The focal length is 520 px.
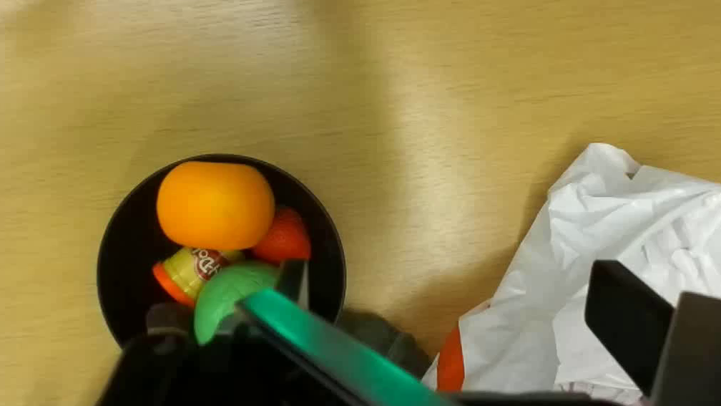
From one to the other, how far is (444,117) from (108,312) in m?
0.288

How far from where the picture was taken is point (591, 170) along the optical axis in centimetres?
40.0

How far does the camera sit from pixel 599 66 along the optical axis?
427 mm

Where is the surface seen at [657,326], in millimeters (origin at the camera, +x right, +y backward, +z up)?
(72, -129, -30)

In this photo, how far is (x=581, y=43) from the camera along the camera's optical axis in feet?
1.393

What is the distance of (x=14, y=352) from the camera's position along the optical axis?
1.414ft

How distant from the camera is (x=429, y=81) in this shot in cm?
42.3

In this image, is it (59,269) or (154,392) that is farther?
(59,269)

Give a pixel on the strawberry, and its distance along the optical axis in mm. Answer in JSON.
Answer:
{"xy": [284, 236], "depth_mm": 390}

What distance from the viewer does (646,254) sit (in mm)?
398

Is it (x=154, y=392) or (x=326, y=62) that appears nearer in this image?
(x=154, y=392)

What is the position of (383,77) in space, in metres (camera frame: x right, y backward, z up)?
(0.018, -0.421, 0.100)

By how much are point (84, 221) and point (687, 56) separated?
505 mm

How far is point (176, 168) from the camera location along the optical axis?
13.54 inches

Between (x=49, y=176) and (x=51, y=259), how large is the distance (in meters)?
0.068

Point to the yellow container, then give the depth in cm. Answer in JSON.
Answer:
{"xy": [194, 268], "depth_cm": 38.1}

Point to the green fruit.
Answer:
[233, 293]

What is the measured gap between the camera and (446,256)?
43.4 centimetres

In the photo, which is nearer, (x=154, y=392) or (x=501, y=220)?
(x=154, y=392)

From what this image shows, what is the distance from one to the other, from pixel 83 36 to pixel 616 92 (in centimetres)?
42.8
